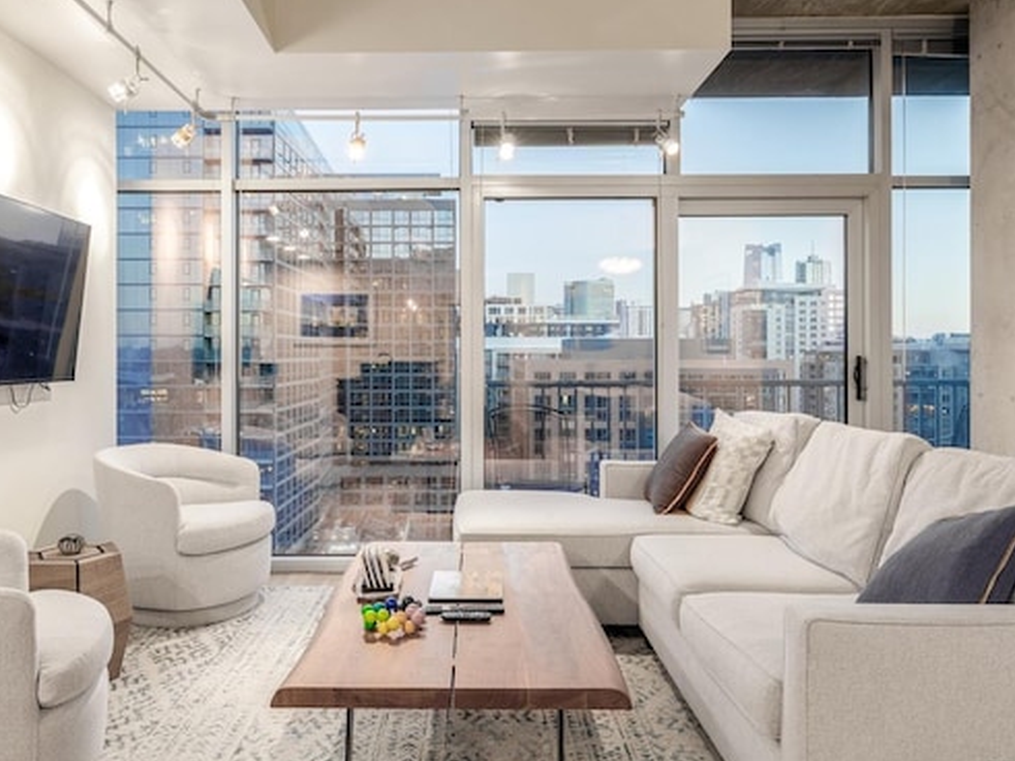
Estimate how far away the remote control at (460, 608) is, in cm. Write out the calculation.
Edges: (426, 608), (504, 609)
Actual span across the line of sight: about 24.1 cm
Span in pixels = sqrt((504 - 426)^2 + (609 - 608)^2) = 78 px
Focal length: about 720 px
Distance = focal length * actual span / span in pixels = 720 * 24.1 / 78 = 222.5 cm
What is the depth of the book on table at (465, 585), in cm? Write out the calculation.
Edges: (429, 586), (503, 587)
Actual span across the line of sight: about 24.2 cm
Span in pixels = sqrt((503 - 429)^2 + (587 - 586)^2) = 74 px
Distance = focal length * actual span / span in pixels = 720 * 24.2 / 74 = 235.5 cm
